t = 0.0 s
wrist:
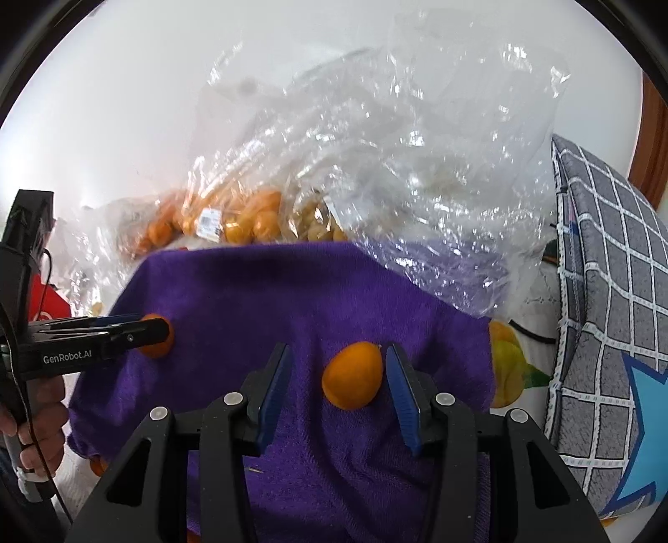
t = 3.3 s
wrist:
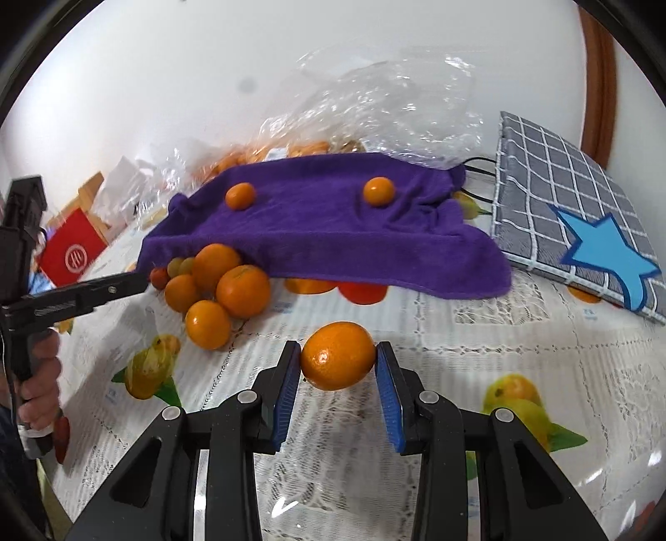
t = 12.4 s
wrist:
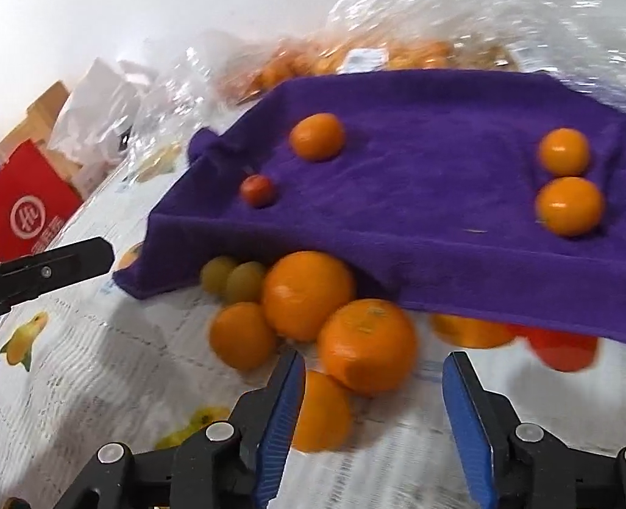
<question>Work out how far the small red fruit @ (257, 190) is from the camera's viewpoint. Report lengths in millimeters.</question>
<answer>258</answer>
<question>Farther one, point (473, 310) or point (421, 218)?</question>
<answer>point (421, 218)</answer>
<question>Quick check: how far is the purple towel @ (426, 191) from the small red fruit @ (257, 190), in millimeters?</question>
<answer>114</answer>
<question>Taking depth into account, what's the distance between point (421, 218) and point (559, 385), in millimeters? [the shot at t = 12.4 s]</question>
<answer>121</answer>
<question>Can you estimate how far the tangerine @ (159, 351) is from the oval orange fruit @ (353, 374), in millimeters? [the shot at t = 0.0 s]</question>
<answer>170</answer>
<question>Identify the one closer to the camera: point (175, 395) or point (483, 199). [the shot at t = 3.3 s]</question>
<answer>point (175, 395)</answer>
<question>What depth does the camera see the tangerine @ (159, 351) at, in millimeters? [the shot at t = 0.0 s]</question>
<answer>178</answer>
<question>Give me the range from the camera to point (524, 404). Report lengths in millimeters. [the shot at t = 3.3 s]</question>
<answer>105</answer>
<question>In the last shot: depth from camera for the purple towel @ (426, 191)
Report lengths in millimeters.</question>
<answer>225</answer>
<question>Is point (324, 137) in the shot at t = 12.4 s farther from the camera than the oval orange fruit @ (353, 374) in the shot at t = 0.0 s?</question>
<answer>Yes</answer>
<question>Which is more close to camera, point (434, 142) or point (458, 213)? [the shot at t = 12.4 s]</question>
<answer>point (458, 213)</answer>
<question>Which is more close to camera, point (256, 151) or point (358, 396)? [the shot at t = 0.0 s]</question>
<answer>point (358, 396)</answer>
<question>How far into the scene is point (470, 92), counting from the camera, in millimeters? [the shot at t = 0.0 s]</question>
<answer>109</answer>
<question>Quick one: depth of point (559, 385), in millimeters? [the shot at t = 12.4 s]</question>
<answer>126</answer>
